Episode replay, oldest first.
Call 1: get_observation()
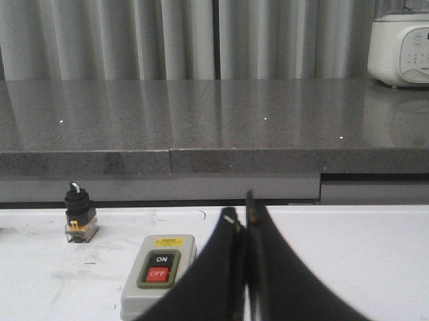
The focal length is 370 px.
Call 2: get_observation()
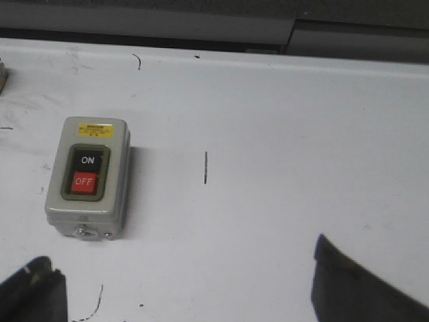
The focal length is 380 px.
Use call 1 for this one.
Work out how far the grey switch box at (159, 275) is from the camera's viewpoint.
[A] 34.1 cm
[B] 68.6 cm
A

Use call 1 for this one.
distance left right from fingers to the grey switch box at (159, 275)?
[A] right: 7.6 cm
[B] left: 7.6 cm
B

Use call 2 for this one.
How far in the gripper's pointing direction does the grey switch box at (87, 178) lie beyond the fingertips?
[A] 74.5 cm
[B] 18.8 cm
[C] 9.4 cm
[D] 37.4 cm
B

